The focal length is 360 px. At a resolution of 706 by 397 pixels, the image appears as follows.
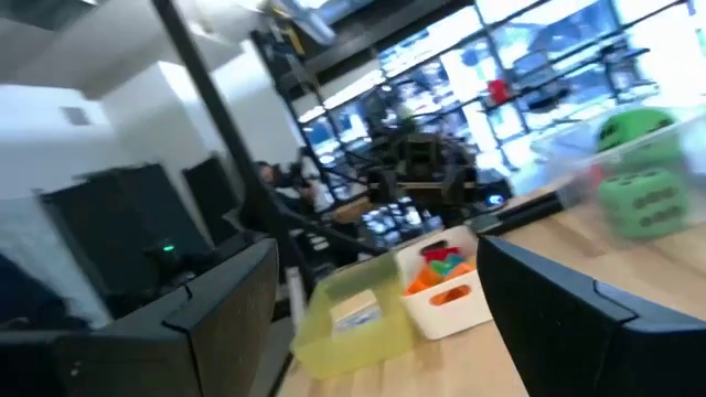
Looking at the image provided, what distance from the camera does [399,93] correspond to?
13.758 ft

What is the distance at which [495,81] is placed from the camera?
4045 mm

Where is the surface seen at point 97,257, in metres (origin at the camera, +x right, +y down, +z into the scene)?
(-1.842, 0.448, 2.579)

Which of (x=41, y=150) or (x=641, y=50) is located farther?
(x=641, y=50)

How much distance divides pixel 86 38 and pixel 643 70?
5334 millimetres

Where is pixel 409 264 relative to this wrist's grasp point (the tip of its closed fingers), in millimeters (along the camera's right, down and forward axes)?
(97, 107, 554)

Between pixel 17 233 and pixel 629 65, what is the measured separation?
5.531 metres

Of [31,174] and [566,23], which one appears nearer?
[31,174]

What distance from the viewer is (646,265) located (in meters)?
0.453

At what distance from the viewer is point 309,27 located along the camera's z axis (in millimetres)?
3933

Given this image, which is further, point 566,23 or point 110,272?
point 566,23

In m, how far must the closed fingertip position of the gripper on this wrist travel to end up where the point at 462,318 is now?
0.443

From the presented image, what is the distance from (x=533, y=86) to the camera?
3988 mm

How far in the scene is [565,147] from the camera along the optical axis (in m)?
0.685

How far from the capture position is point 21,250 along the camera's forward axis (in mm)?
2094

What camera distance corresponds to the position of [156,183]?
3369 millimetres

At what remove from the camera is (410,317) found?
0.539m

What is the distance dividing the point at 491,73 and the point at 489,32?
448mm

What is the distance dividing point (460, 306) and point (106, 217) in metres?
3.065

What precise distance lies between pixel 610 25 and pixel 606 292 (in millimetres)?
5031

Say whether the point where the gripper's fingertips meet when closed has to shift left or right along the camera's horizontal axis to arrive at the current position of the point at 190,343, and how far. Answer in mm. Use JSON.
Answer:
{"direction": "left", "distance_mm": 37}

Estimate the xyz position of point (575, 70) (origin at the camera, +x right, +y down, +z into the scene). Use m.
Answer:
(2.469, -1.388, 3.919)

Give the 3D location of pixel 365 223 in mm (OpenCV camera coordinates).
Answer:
(77, 148, 1943)

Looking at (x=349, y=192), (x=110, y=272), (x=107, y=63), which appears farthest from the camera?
(x=107, y=63)

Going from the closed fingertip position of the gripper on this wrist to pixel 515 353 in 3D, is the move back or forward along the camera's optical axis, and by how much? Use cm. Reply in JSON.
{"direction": "back", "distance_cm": 2.2}

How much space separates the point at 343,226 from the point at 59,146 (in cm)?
270.5

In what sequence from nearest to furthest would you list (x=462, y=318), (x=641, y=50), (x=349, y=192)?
(x=462, y=318) → (x=349, y=192) → (x=641, y=50)
